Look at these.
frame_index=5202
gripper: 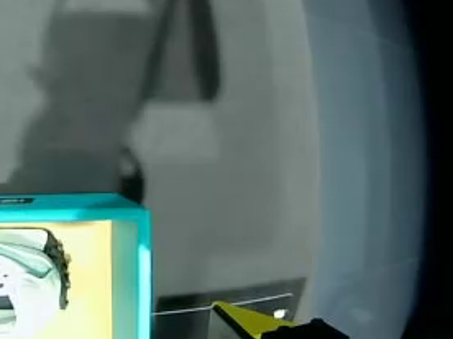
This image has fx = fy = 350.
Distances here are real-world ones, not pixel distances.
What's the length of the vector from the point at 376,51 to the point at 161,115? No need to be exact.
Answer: 54cm
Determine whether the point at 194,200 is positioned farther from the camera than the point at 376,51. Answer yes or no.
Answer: no
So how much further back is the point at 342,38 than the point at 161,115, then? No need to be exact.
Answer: 25cm
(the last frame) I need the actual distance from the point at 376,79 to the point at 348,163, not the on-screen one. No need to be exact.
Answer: 20cm
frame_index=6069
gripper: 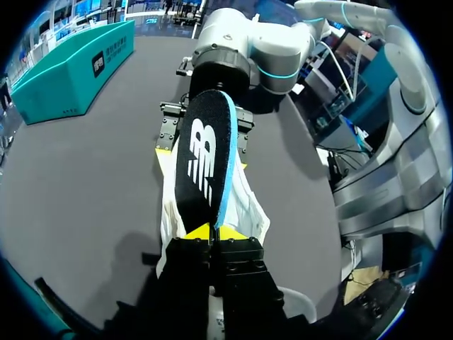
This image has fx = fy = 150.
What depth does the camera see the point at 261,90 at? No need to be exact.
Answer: 42cm
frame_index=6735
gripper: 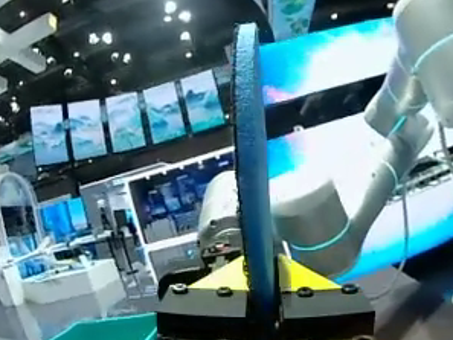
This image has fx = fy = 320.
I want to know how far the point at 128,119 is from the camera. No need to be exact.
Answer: 703cm
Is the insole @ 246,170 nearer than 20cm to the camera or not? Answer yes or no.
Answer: yes
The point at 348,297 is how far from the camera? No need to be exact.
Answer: 8cm
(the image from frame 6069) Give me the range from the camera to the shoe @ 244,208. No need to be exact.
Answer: 13cm
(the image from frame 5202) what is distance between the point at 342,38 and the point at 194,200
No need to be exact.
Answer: 46cm
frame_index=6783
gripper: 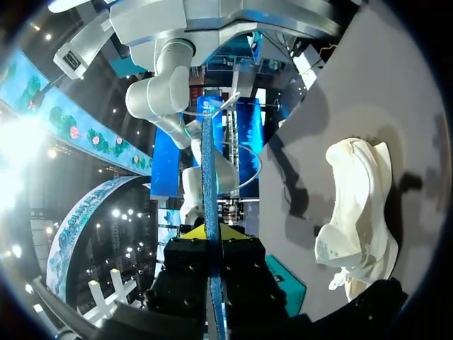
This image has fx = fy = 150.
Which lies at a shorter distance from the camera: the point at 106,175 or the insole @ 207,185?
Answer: the insole @ 207,185
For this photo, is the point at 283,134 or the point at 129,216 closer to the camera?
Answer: the point at 283,134
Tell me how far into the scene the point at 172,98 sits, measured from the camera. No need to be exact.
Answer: 34cm
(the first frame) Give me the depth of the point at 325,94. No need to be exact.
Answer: 58cm
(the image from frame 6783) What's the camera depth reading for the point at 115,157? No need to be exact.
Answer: 400cm
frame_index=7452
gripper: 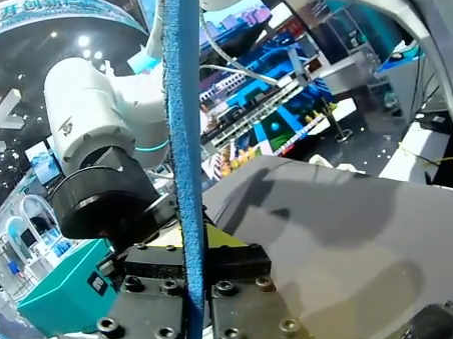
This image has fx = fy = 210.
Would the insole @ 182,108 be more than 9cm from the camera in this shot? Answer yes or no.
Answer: no
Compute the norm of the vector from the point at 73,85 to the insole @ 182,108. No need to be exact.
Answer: 24cm
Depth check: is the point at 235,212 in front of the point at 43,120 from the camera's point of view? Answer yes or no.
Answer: yes
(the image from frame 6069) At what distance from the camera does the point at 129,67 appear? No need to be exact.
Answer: 31cm
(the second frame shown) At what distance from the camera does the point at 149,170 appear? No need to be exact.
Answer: 21cm
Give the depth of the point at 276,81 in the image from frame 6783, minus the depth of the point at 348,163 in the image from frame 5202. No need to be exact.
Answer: 153cm
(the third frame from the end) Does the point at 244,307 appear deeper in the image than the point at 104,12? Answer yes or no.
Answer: no
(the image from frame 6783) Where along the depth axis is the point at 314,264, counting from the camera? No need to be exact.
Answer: 30cm
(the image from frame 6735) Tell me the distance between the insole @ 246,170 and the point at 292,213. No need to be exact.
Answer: 33cm
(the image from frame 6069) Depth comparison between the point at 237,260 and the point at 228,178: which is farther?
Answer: the point at 228,178
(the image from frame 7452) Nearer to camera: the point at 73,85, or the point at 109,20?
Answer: the point at 73,85
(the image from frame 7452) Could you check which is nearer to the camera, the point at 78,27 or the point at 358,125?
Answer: the point at 358,125
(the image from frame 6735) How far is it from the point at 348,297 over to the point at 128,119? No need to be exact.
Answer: 739cm
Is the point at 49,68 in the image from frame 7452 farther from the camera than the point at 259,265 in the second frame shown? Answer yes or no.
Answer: yes
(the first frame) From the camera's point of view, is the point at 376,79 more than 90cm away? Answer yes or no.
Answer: no
